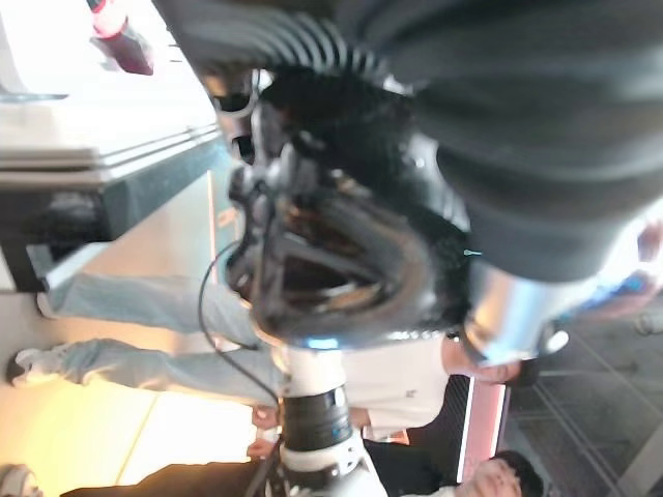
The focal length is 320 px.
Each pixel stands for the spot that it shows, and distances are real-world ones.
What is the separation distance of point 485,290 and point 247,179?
0.11 metres

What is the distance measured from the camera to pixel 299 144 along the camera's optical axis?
0.12 meters

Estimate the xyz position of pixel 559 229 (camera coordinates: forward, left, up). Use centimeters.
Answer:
(6.4, -4.4, 0.7)

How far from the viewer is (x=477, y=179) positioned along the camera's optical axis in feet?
0.22

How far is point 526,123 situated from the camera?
54 mm

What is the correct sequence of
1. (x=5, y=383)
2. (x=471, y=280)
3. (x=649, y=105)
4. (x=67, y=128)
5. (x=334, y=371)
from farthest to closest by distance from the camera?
(x=5, y=383) > (x=334, y=371) > (x=67, y=128) > (x=471, y=280) > (x=649, y=105)

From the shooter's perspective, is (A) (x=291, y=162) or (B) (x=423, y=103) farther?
(A) (x=291, y=162)

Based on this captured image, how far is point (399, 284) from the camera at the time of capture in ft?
0.38

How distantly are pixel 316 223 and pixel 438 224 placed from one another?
0.04 meters

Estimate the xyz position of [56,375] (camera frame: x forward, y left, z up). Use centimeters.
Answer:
(102.8, 89.2, -34.6)

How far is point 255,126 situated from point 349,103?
44 millimetres

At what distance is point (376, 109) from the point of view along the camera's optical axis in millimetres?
113

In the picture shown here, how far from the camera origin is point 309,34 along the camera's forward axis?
0.330 ft

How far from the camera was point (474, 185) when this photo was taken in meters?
0.07

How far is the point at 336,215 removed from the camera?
11.6 centimetres
